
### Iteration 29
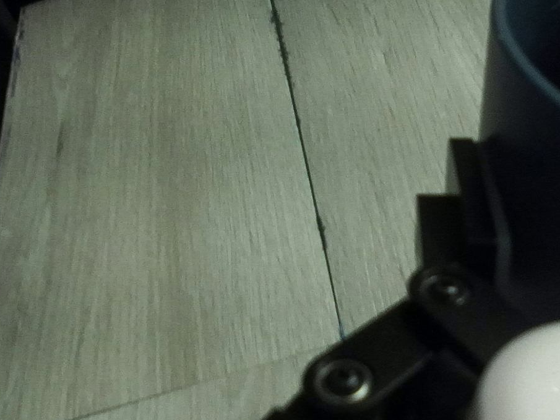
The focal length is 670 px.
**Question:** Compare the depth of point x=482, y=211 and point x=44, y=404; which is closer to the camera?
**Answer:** Point x=482, y=211

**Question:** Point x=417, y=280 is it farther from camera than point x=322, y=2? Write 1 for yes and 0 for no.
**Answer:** 0


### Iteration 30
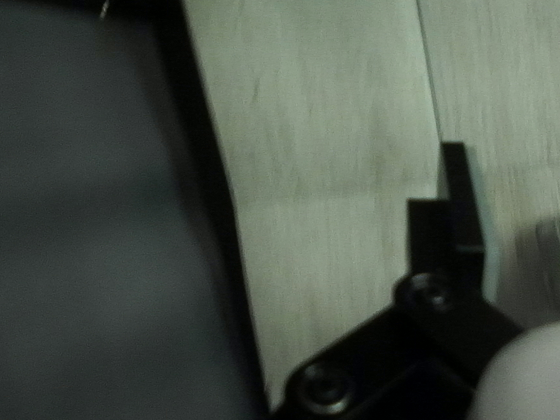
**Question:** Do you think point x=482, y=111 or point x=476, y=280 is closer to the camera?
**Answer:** Point x=476, y=280

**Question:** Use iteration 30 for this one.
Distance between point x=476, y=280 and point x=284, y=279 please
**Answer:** 14.2 inches

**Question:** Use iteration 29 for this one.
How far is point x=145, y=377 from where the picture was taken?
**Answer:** 11.9 inches

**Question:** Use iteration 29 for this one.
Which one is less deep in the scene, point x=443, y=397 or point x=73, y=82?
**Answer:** Point x=443, y=397

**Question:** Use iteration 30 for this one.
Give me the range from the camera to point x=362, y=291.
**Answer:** 17.6 inches

